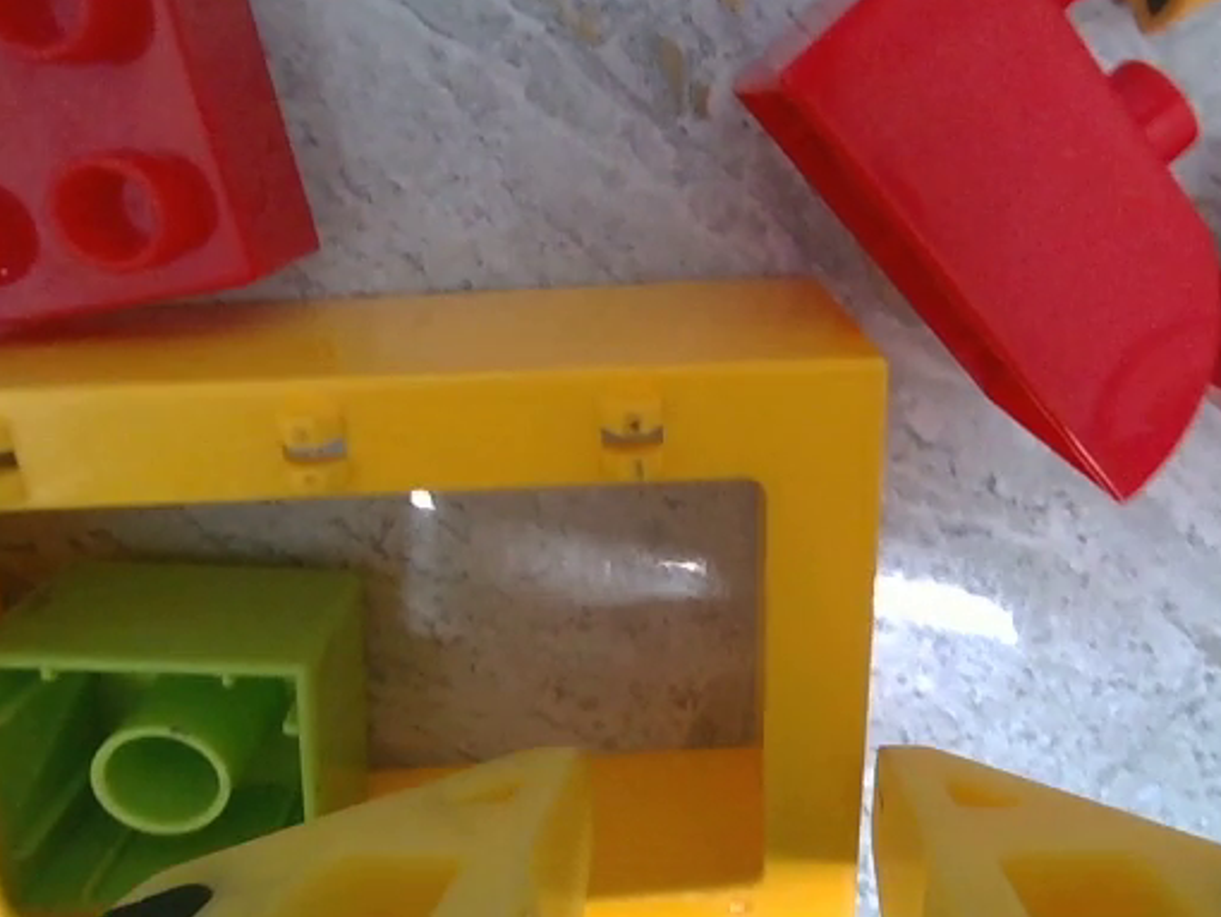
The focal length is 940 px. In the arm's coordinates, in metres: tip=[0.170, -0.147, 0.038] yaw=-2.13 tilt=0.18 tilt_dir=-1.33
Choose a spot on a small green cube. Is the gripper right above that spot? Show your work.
Small green cube: at (156, 731)
Where the gripper would land: (702, 652)
Offset right in the image ≈ -0.056 m
Offset up in the image ≈ 0.008 m (measured parallel to the ground, though from here the point appears below the landing spot)
Image right, in the arm's axes = (cos(yaw), sin(yaw)) = (cos(-2.13), sin(-2.13)) = (-0.531, -0.848)
Image up, in the arm's axes = (-sin(yaw), cos(yaw)) = (0.848, -0.531)
Move = offset right * image right + offset up * image up = -0.056 * (-0.531, -0.848) + 0.008 * (0.848, -0.531) = (0.037, 0.043) m
Target = tip + move = (0.170, -0.147) + (0.037, 0.043) = (0.207, -0.104) m
Distance to move = sqrt(0.037^2 + 0.043^2) = 0.057 m
Lined up (within 0.02 m)? 0.057 >= 0.02, so no
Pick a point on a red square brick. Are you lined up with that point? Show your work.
Red square brick: at (96, 96)
Where the gripper would land: (702, 652)
Offset right in the image ≈ -0.049 m
Offset up in the image ≈ 0.066 m
Image right, in the arm's axes = (cos(yaw), sin(yaw)) = (cos(-2.13), sin(-2.13)) = (-0.531, -0.848)
Image up, in the arm's axes = (-sin(yaw), cos(yaw)) = (0.848, -0.531)
Move = offset right * image right + offset up * image up = -0.049 * (-0.531, -0.848) + 0.066 * (0.848, -0.531) = (0.082, 0.007) m
Target = tip + move = (0.170, -0.147) + (0.082, 0.007) = (0.252, -0.140) m
Distance to move = sqrt(0.082^2 + 0.007^2) = 0.082 m
Lined up (within 0.02 m)? 0.082 >= 0.02, so no
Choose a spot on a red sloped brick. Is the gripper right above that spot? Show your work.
Red sloped brick: at (994, 276)
Where the gripper would land: (702, 652)
Offset right in the image ≈ 0.021 m
Offset up in the image ≈ 0.051 m
Image right, in the arm's axes = (cos(yaw), sin(yaw)) = (cos(-2.13), sin(-2.13)) = (-0.531, -0.848)
Image up, in the arm's axes = (-sin(yaw), cos(yaw)) = (0.848, -0.531)
Move = offset right * image right + offset up * image up = 0.021 * (-0.531, -0.848) + 0.051 * (0.848, -0.531) = (0.032, -0.045) m
Target = tip + move = (0.170, -0.147) + (0.032, -0.045) = (0.202, -0.192) m
Distance to move = sqrt(0.032^2 + (-0.045)^2) = 0.055 m
Lined up (within 0.02 m)? 0.055 >= 0.02, so no
